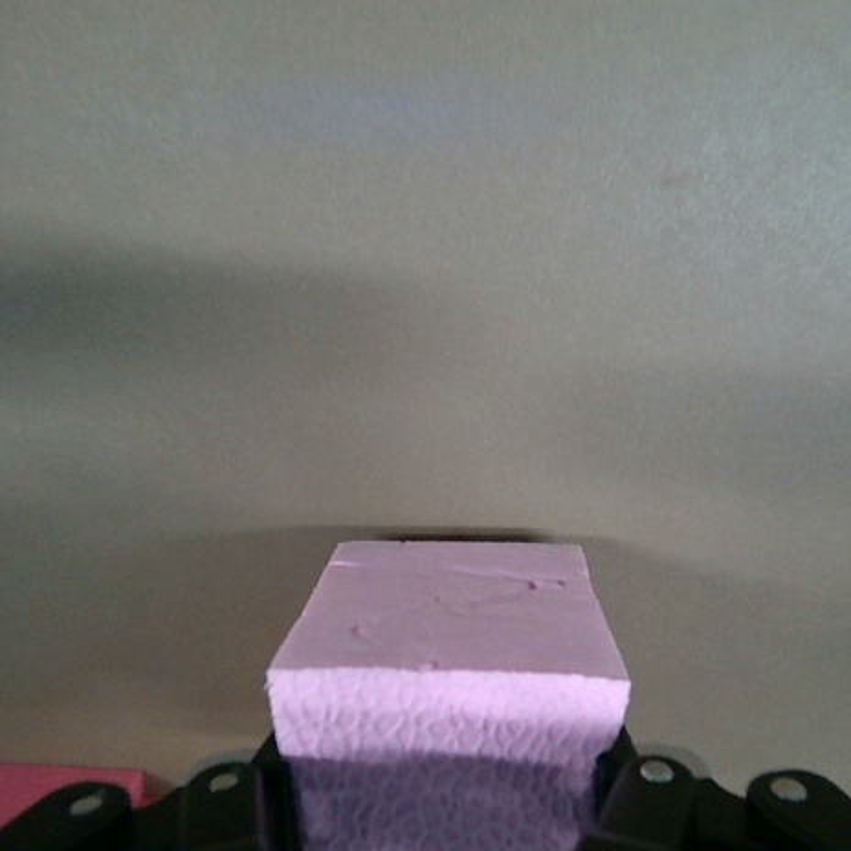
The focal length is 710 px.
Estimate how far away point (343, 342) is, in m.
0.179
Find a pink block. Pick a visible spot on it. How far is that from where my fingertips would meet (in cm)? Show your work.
Where the fingertips would meet: pixel (456, 701), depth ≈ 16.4 cm
Pink block: pixel (448, 683), depth ≈ 11.6 cm
Forward = object depth − fingertip depth = 11.6 − 16.4 = -4.8 cm
Right of the fingertips ≈ 0.2 cm
Down from the fingertips ≈ -2.0 cm
Distance = √(forward² + right² + down²) = √((-4.8)² + 0.2² + (-2.0)²) = 5.2 cm
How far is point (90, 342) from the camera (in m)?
0.176
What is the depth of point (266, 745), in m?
0.127
